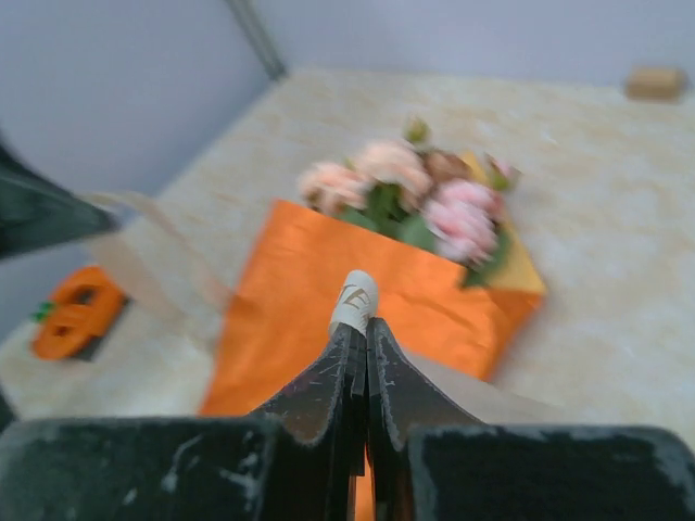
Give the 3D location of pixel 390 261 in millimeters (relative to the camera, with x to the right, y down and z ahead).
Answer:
(40, 0, 423)

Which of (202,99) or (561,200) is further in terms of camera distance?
(202,99)

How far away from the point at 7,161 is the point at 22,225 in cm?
4.6

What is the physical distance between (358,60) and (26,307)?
0.67 m

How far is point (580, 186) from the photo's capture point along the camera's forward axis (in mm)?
465

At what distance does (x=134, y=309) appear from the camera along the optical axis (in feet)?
2.06

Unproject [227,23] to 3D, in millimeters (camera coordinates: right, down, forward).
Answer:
(-214, -427, 857)

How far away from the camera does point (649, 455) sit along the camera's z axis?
1.20 inches

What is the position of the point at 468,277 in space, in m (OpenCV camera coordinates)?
(0.111, 0.015, 0.422)

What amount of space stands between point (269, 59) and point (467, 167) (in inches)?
23.32

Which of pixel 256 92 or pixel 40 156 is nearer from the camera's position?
pixel 40 156

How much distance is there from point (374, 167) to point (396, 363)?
0.38 meters

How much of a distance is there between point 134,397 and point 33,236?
0.27m

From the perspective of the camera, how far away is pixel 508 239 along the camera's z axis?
434 millimetres

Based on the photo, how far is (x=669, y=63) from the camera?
483mm

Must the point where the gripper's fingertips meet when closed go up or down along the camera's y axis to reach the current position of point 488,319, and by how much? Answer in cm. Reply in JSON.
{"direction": "down", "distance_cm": 2.6}

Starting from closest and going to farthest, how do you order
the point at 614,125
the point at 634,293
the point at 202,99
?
the point at 634,293
the point at 614,125
the point at 202,99

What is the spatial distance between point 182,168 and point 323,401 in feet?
2.87

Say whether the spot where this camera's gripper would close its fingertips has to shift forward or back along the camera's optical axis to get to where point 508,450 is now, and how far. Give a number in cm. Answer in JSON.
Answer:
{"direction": "back", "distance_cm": 11.7}

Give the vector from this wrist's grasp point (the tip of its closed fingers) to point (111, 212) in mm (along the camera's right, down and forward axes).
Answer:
(-165, -54, 179)

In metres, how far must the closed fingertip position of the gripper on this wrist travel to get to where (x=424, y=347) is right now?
0.25

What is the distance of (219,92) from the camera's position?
0.89 meters

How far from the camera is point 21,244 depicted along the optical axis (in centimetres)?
31.9

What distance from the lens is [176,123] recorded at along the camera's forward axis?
2.785 ft

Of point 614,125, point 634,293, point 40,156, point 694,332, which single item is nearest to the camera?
point 694,332

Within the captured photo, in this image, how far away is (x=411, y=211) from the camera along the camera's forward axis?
1.583 feet

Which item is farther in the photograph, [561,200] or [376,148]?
[376,148]
